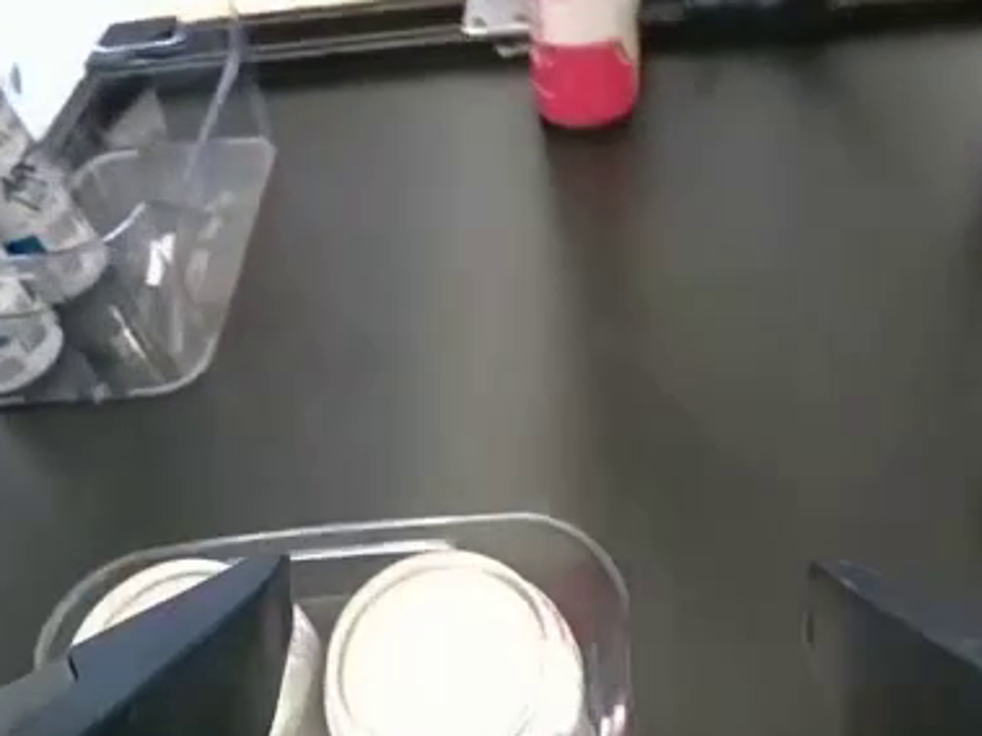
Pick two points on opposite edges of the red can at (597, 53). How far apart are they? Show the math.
Actual span: about 6.6 cm
Edge pixels: (532, 53), (638, 53)
Span in pixels = 638 - 532 = 106 px
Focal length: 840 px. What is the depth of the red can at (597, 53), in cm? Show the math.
Distance = focal length * actual span / span in pixels = 840 * 6.6 / 106 = 52.3 cm
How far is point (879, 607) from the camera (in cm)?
8.8
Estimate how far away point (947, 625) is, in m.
0.08
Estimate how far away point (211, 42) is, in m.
0.64
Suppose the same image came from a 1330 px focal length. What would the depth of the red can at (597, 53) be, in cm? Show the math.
Distance = focal length * actual span / span in pixels = 1330 * 6.6 / 106 = 82.8 cm
